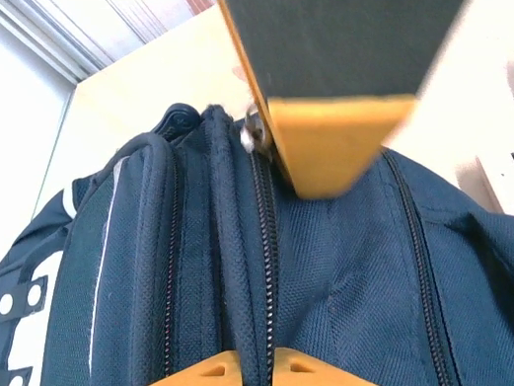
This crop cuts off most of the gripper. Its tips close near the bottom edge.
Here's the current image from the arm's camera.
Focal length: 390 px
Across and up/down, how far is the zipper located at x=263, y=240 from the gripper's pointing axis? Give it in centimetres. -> right by 0.2 and up by 2.5
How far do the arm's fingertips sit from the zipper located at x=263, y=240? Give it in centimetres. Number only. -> 3.2
